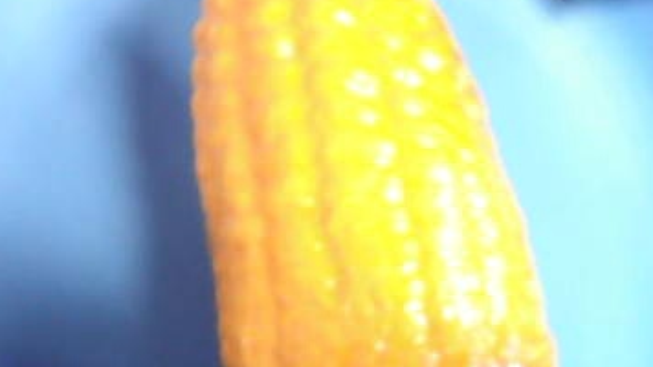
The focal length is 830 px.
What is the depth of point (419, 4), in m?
0.112
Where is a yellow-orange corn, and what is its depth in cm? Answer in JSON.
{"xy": [386, 338], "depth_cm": 9.1}
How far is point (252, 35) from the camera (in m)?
0.100
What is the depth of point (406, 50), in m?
0.103
